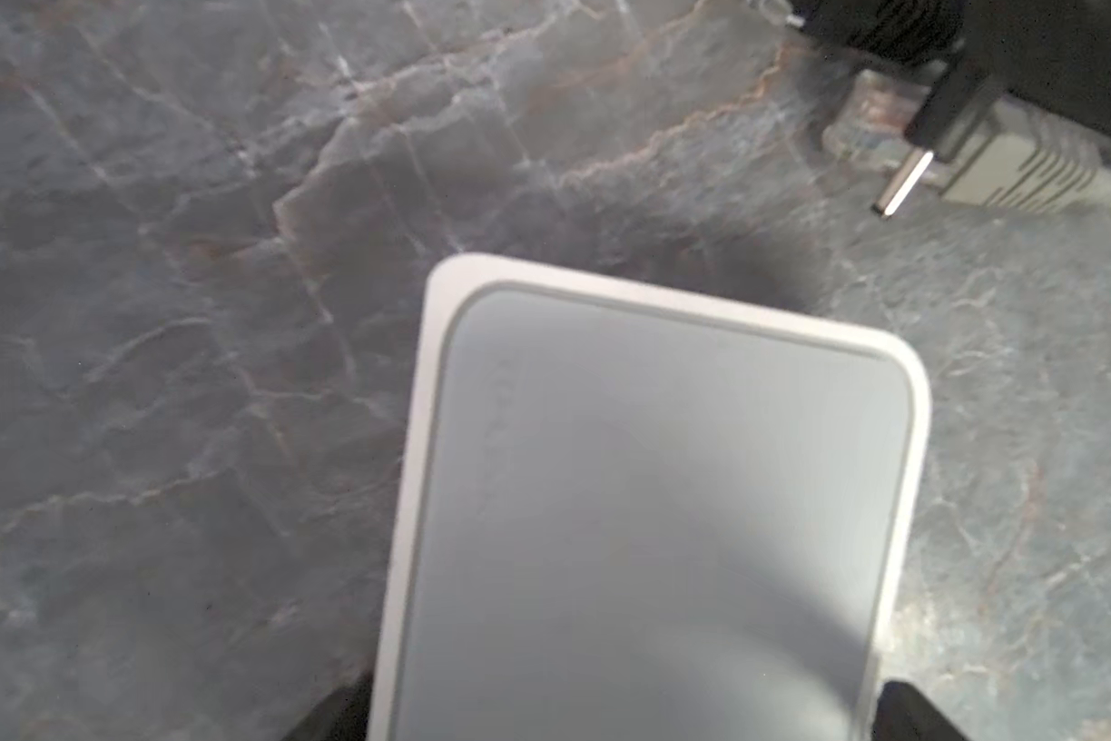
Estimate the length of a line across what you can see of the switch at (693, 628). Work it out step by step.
Actual size: about 6.8 cm
Edges: (386, 587), (881, 654)
Size in the image = sqrt((881 - 386)^2 + (654 - 587)^2) = 500 px
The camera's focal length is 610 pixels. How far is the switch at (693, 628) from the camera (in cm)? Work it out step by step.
Depth = focal length * actual size / size in the image = 610 * 6.8 / 500 = 8.3 cm
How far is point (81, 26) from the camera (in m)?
0.08
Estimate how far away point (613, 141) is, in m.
0.10
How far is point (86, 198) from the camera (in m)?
0.09
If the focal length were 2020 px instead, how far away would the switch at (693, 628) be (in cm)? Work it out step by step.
Depth = focal length * actual size / size in the image = 2020 * 6.8 / 500 = 27.5 cm
